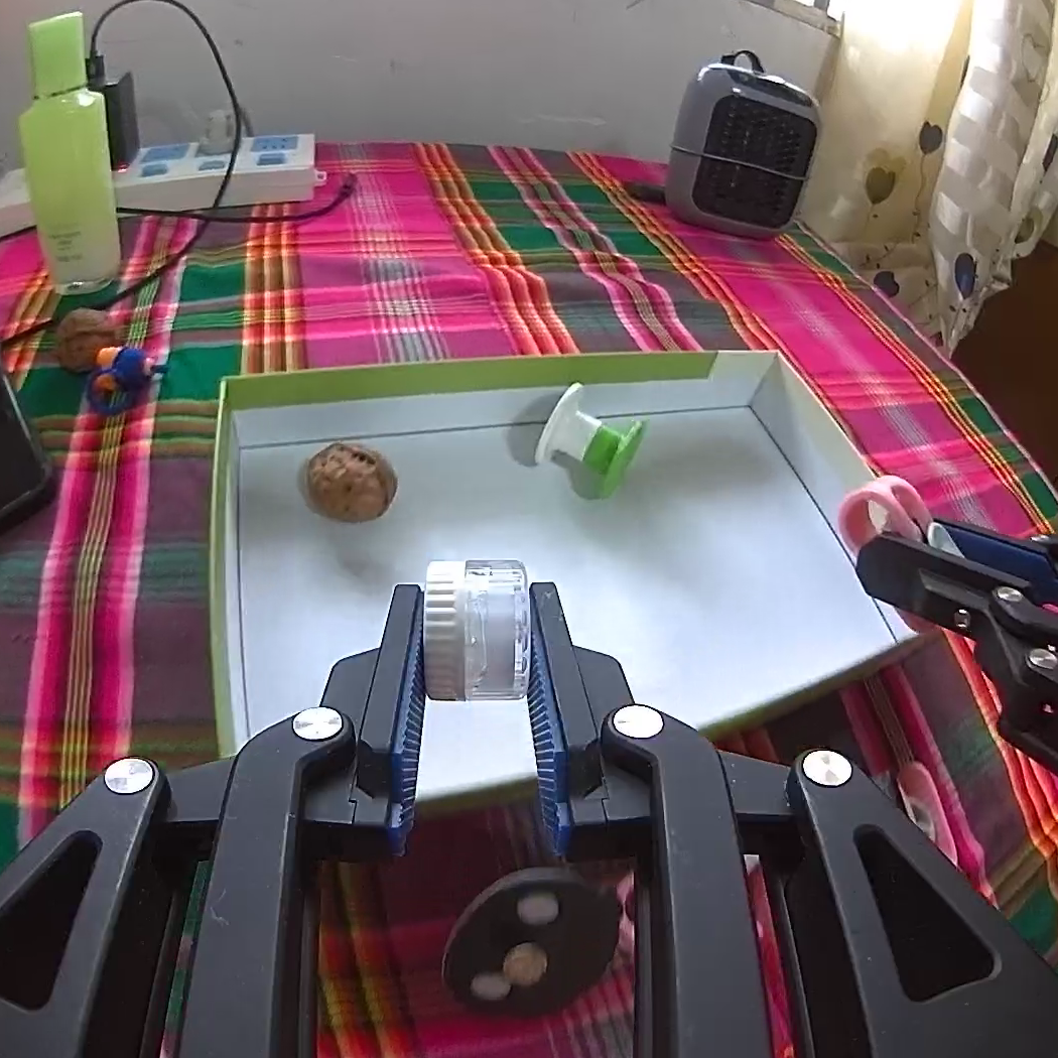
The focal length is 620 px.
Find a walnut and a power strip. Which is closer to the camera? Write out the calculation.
Walnut: at (352, 485), depth ≈ 19.7 cm
Power strip: at (172, 176), depth ≈ 35.0 cm
Compare the depths: 19.7 < 35.0
Answer: walnut
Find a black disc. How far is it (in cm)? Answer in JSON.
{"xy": [536, 935], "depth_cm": 11.1}
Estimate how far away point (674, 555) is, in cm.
22.0
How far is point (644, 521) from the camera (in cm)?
22.9
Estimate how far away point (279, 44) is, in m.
0.461
